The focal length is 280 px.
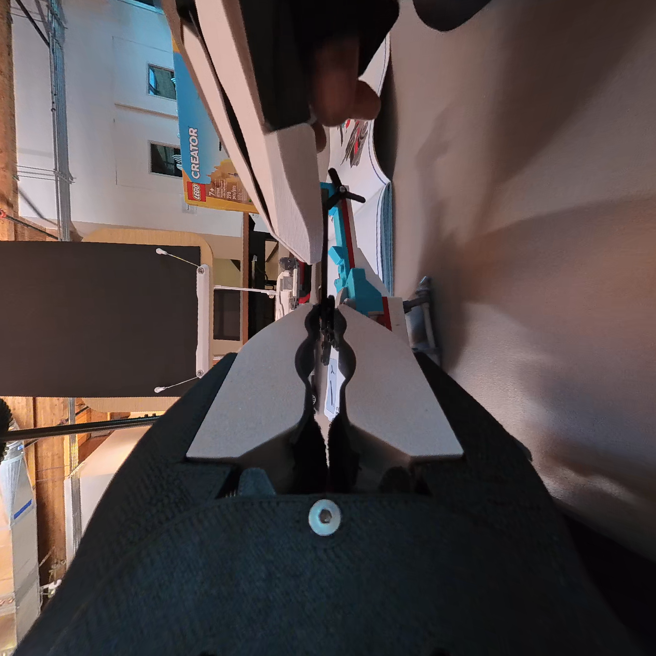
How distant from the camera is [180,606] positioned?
0.040 metres

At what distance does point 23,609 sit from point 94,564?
14.734 feet

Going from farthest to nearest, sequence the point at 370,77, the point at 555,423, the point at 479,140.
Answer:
the point at 370,77 → the point at 479,140 → the point at 555,423

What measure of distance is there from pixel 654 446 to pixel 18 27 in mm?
6146

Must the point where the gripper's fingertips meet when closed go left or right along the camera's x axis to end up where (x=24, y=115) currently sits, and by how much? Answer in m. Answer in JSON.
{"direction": "left", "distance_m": 3.711}

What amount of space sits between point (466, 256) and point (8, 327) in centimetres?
75.3

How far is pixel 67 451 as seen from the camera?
3.866 metres

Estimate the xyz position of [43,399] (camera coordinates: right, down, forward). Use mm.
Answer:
(-3757, 950, 3635)

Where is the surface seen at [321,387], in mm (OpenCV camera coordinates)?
(-8, 73, 339)

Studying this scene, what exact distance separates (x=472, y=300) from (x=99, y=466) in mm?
5752

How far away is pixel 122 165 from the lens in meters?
3.944

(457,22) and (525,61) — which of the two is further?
(457,22)

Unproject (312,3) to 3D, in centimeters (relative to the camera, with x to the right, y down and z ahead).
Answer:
(-0.4, -8.9, 7.6)

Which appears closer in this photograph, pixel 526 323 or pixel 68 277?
pixel 526 323

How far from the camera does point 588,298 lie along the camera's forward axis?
3.31 inches

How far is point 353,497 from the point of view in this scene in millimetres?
52

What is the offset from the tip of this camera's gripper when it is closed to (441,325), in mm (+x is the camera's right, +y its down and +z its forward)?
(60, 8, 1)

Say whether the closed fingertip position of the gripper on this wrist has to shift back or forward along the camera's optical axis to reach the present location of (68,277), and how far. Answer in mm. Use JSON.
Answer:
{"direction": "forward", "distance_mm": 362}

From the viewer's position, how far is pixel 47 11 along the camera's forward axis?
10.914 ft

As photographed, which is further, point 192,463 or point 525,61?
point 525,61

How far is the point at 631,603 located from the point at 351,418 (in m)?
0.085

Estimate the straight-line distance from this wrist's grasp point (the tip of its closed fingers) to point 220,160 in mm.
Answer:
488

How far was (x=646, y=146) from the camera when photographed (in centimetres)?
7.2

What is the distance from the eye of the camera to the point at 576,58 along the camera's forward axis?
3.44 inches

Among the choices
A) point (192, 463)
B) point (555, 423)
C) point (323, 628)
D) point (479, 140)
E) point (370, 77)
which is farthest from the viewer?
point (370, 77)

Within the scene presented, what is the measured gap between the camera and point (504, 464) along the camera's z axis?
2.42 inches

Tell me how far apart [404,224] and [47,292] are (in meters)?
0.652
